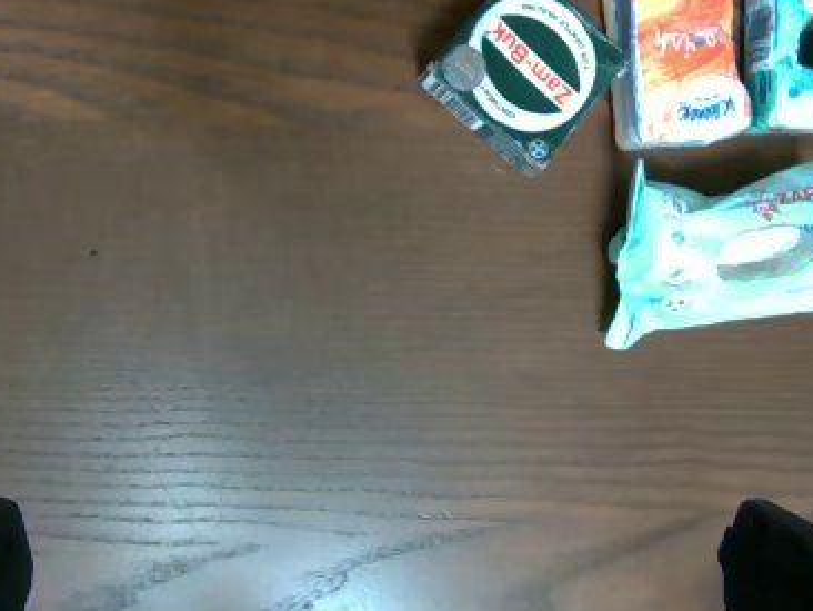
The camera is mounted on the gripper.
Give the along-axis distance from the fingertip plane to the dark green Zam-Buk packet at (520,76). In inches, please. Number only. 9.2
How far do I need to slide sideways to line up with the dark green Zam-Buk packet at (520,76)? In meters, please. 0.062 to the right
